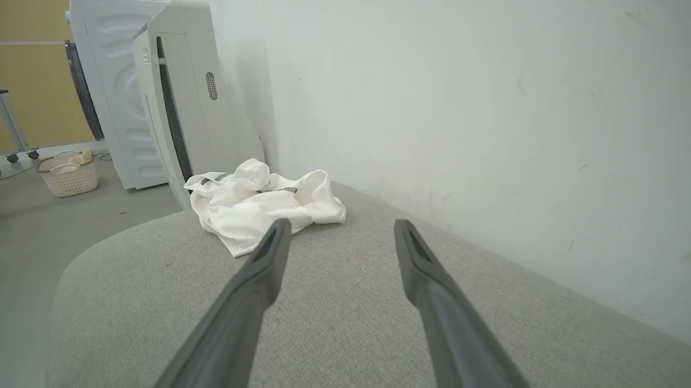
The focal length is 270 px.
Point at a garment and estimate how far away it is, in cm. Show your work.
Pixel: (259, 205)
Opposite edges: (200, 221), (329, 179)
Size in pixels = √((329 - 200)² + (221 - 179)²) = 136 px
Physical size ≈ 19.8 cm
Distance from the camera = focal length · physical size / size in pixels = 270 · 19.8 / 136 = 39.3 cm
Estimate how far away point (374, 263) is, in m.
0.332
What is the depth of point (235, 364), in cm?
6.3
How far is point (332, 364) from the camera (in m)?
0.215
